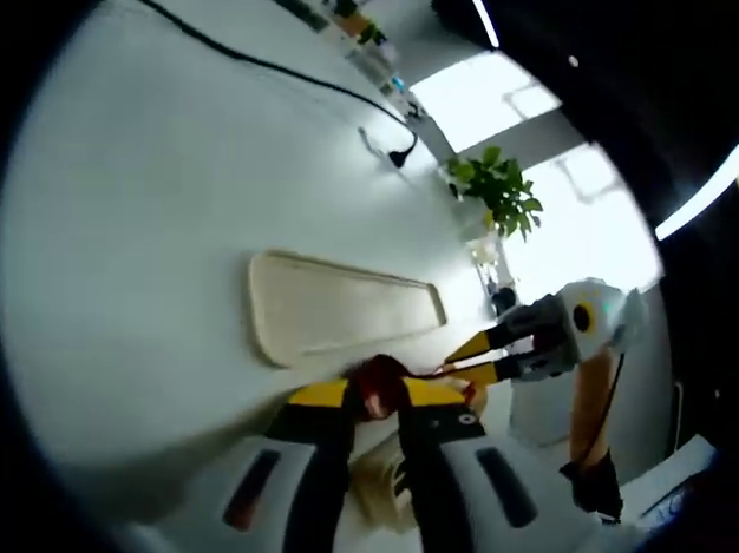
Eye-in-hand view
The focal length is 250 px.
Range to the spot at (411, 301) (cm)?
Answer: That's 25.0 centimeters.
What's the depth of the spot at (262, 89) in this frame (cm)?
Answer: 16.7 centimeters or so.
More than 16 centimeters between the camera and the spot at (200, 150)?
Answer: Nope.
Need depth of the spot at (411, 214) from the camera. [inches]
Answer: I'd say 15.1 inches.
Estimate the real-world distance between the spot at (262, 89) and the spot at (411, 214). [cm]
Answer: Close to 28.5 centimeters.
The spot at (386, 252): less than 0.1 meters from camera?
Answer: Nope.
